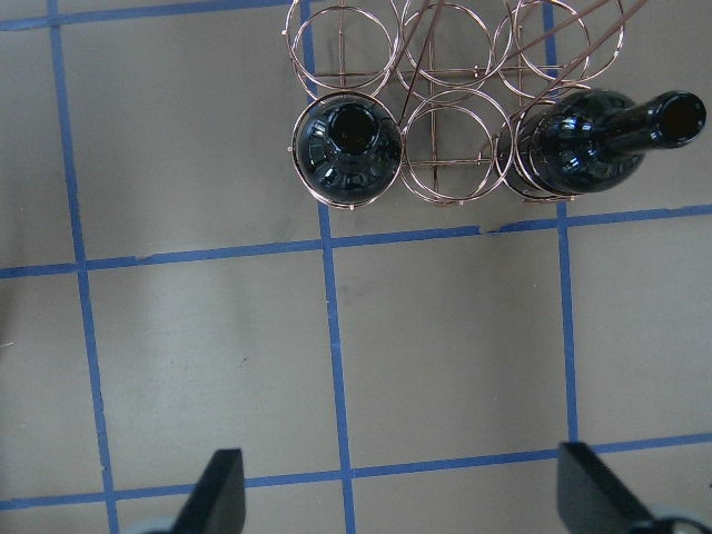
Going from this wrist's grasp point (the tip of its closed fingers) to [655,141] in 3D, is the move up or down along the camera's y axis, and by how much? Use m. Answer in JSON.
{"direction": "up", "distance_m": 0.124}

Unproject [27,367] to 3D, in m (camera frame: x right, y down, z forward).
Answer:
(-0.339, 0.105, 0.517)

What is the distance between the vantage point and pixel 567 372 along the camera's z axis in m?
0.530

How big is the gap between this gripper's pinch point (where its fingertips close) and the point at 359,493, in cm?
41.6

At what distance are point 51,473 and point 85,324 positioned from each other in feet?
0.528

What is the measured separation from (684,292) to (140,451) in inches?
22.93

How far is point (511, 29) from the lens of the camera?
471 millimetres

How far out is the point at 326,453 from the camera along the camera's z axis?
1.742 ft

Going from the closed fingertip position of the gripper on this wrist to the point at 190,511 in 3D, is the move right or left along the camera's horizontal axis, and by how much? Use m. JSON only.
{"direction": "left", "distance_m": 0.048}

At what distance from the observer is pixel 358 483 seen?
53.4cm

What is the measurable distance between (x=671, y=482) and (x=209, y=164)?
1.909 ft

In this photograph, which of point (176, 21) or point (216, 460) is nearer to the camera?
point (216, 460)

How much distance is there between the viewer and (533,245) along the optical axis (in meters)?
0.520

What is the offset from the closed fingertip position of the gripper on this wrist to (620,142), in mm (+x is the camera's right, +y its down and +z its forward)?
(142, -132, 144)

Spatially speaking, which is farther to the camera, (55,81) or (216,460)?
(55,81)

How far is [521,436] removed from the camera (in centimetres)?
53.4

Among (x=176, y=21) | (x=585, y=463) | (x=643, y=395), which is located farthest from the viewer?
(x=643, y=395)

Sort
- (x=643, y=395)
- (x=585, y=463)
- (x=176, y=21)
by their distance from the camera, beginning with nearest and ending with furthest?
1. (x=585, y=463)
2. (x=176, y=21)
3. (x=643, y=395)

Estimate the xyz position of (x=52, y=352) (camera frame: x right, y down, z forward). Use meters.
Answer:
(-0.313, 0.089, 0.517)

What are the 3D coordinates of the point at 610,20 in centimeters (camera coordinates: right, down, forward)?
(24.5, -24.1, 50.7)

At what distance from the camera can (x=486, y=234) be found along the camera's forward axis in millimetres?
518

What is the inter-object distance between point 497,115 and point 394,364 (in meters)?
0.271

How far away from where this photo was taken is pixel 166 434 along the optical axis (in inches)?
20.71

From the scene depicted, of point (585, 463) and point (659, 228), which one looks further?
point (659, 228)

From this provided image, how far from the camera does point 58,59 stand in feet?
1.628

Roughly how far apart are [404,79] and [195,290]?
0.295 meters

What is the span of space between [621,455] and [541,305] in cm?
18.3
